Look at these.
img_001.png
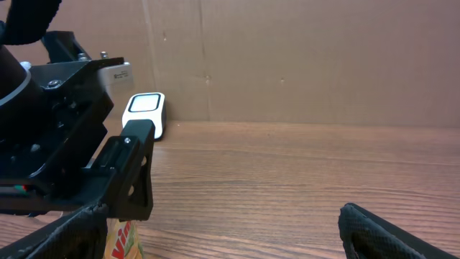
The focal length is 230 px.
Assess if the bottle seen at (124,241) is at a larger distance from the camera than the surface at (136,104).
No.

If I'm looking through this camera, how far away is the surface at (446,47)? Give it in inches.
Maybe 19.3 inches.

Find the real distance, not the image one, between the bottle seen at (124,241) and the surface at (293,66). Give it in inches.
~19.8 inches

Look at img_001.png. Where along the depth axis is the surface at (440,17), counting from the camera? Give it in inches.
Close to 18.6 inches.

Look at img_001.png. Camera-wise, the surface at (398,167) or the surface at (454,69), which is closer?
It looks like the surface at (398,167) is nearer.

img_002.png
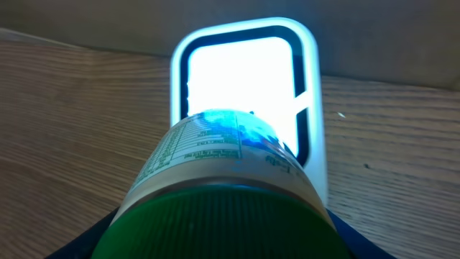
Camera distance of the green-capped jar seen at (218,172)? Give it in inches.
Its depth is about 2.6 inches.

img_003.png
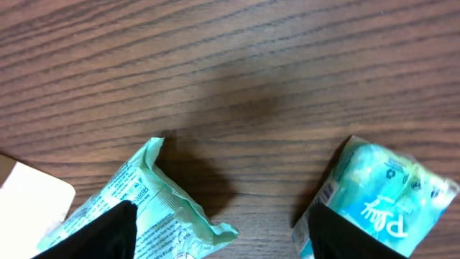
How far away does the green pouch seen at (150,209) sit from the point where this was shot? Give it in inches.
About 4.9 inches from the camera.

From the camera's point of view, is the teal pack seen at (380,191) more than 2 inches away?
Yes.

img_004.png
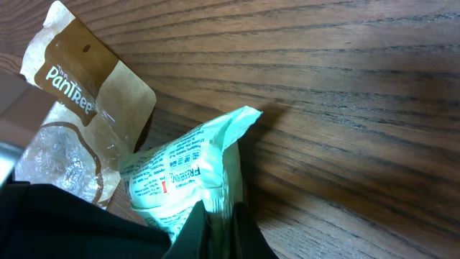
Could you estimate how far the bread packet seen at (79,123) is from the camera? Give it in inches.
It's about 7.4 inches away.

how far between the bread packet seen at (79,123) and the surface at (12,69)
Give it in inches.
About 8.4 inches apart.

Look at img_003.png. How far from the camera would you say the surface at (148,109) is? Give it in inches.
5.9 inches from the camera.

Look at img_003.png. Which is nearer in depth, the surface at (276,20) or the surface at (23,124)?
The surface at (276,20) is in front.

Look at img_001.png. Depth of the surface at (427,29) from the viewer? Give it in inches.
It's roughly 19.0 inches from the lens.

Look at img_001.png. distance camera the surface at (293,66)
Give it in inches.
The depth is 22.1 inches.

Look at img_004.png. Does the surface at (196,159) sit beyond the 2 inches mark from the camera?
Yes.

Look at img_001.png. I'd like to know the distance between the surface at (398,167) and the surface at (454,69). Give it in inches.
roughly 11.1 inches

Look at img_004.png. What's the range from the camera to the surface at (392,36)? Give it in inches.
It's about 3.1 inches away.

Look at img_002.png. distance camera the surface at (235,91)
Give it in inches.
Maybe 5.6 inches.

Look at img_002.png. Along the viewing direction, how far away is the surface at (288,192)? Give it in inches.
Around 2.5 inches.

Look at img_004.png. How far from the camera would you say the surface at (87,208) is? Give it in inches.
4.8 inches, roughly.

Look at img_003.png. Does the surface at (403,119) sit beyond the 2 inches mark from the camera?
Yes.

